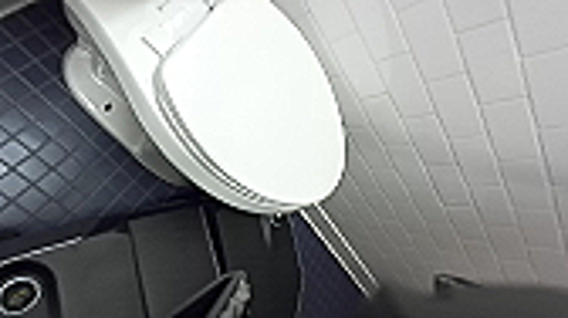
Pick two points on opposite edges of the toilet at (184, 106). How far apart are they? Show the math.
Physical size ≈ 64.5 cm
Opposite edges: (82, 106), (336, 106)
Apparent size = 336 - 82 = 254 px
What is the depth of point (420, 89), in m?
0.635
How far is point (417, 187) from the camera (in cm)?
85.2
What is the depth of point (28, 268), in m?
0.476
